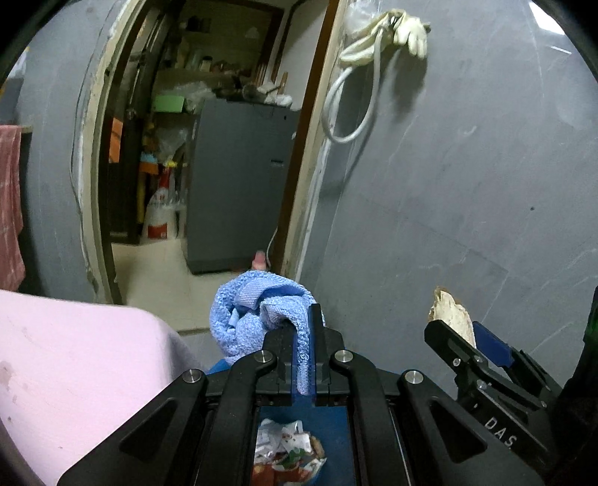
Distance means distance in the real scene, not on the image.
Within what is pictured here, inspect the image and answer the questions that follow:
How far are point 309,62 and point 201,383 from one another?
57.26 inches

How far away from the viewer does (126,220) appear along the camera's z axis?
1.11 metres

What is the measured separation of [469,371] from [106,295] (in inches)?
34.98

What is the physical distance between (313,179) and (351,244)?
0.819 ft

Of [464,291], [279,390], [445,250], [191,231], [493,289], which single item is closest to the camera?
[279,390]

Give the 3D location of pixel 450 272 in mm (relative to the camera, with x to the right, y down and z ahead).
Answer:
(350, 48, 450)

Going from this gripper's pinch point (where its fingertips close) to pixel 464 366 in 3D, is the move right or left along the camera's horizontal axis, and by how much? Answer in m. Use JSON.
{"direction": "right", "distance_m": 0.091}

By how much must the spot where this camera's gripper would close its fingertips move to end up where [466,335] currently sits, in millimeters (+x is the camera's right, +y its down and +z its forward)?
(141, 36, 16)

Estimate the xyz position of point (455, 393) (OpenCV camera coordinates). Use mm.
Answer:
(386, 353, 391)

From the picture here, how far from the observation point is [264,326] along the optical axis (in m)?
0.12

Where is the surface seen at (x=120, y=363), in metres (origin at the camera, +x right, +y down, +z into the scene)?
(-0.150, 0.093, 0.129)

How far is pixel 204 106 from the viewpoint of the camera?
74.1cm

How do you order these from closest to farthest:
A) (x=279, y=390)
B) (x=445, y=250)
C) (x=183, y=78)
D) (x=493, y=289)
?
1. (x=279, y=390)
2. (x=493, y=289)
3. (x=445, y=250)
4. (x=183, y=78)

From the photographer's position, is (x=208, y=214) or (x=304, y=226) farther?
(x=208, y=214)

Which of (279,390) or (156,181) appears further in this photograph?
(156,181)

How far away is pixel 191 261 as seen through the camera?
104.2 cm

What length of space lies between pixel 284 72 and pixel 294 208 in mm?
1200

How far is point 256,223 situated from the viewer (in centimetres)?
112.2

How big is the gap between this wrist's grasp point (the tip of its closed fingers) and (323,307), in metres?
0.79

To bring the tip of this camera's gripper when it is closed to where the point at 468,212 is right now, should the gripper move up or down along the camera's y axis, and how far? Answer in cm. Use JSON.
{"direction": "up", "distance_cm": 12.2}

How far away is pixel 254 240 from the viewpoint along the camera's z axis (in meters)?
1.16

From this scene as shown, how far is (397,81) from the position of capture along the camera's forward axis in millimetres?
511

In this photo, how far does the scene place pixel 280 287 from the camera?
132 millimetres

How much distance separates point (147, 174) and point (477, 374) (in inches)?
65.45

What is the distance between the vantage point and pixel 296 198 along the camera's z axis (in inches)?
30.77

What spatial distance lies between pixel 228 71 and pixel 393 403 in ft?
6.84
